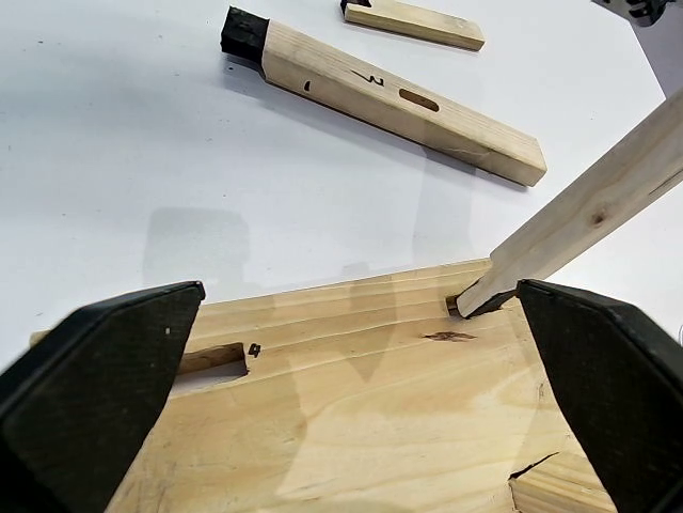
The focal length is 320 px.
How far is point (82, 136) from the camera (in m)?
0.174
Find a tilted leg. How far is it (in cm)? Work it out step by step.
Pixel: (598, 198)
Edges: (562, 191), (602, 237)
Apparent span = √((602 − 562)² + (237 − 191)²) = 61 px
Physical span ≈ 2.2 cm
Depth = focal length × physical span / apparent span = 320 × 2.2 / 61 = 11.5 cm
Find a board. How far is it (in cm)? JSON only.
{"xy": [352, 418], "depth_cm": 13.9}
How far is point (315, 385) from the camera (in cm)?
13.9
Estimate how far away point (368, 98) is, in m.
0.225
